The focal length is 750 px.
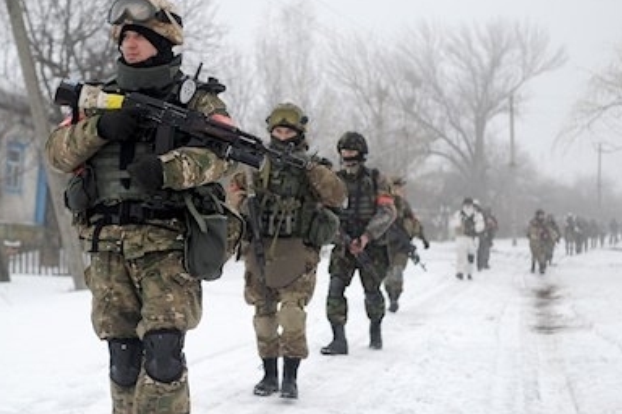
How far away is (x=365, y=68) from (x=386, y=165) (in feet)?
25.0

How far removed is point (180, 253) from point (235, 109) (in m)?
27.1

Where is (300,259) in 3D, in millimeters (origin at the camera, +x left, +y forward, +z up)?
(73, 5139, -361)

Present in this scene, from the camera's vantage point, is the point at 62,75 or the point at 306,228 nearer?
the point at 306,228

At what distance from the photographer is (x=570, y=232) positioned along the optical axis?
33.2m

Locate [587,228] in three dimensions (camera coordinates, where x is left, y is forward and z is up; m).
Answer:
(-14.90, 40.72, -1.19)

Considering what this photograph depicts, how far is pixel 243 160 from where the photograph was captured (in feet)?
11.0

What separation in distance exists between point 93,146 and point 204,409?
223cm

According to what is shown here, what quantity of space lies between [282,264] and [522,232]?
199ft

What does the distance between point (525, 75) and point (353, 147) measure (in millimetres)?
50516

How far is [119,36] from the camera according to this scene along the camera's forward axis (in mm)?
3158

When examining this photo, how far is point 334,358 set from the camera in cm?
669

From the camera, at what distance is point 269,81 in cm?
3171

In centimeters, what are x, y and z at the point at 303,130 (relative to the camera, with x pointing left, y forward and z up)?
(5, 518, 53)

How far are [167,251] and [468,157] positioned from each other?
170 ft

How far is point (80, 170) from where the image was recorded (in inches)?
122

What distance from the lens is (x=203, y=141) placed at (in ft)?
10.3

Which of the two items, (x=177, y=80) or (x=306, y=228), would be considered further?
(x=306, y=228)

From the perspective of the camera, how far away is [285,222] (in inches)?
202

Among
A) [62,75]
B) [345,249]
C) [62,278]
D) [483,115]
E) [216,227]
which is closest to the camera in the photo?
[216,227]

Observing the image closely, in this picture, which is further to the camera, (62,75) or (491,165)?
(491,165)

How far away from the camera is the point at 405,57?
164ft

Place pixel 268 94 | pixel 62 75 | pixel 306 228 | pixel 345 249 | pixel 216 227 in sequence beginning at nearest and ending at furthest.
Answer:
pixel 216 227 < pixel 306 228 < pixel 345 249 < pixel 62 75 < pixel 268 94
